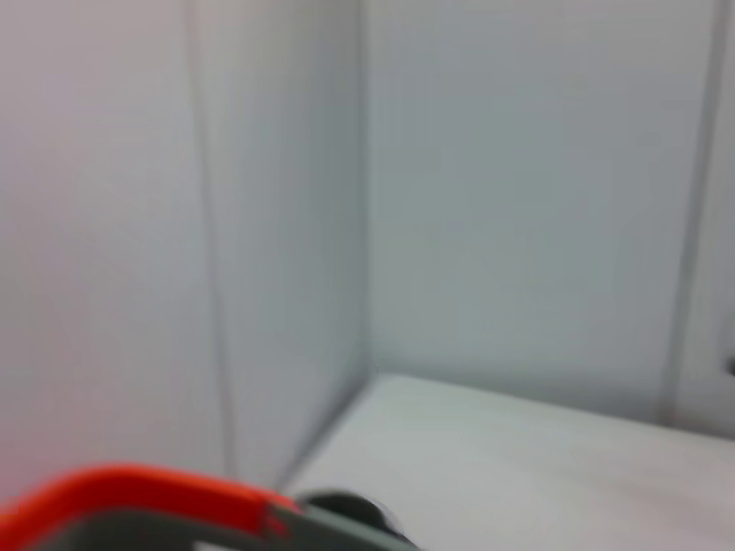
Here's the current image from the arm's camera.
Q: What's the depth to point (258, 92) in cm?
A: 59.7 cm
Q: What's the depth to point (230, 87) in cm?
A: 55.3 cm
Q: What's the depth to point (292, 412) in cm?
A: 71.3 cm
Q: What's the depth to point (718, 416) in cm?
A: 86.1 cm
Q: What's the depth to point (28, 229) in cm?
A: 37.6 cm
